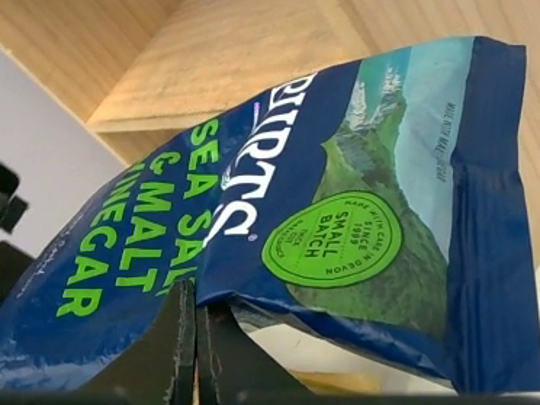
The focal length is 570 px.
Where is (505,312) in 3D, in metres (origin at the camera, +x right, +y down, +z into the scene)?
(0.047, 0.022, 0.119)

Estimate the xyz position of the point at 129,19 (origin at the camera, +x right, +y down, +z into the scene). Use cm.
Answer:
(-15.5, -20.1, 61.8)

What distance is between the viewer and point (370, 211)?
0.428ft

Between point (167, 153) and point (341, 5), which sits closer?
point (167, 153)

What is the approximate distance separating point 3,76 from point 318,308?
0.683 metres

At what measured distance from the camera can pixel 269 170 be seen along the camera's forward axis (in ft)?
0.495

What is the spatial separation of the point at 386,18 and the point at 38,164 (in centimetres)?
55.3

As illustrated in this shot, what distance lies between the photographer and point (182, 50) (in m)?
0.556

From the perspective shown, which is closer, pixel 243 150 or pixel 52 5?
pixel 243 150

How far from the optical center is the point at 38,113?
0.712m

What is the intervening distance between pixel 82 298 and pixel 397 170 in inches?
3.77

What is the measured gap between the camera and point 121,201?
0.189 metres

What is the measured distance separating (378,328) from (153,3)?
60.1 cm

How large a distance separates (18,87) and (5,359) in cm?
61.8

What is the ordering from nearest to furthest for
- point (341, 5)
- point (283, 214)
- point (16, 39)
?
point (283, 214)
point (341, 5)
point (16, 39)

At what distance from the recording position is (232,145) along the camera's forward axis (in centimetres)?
18.5

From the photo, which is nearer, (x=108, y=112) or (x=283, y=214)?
(x=283, y=214)

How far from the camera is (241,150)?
16.8 cm

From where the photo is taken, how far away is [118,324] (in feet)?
0.496

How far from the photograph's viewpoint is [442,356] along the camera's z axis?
0.363 ft

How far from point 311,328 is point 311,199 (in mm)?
34

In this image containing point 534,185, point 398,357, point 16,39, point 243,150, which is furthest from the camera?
point 16,39

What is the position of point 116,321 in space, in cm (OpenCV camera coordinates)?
(-4.2, 3.3, 15.2)
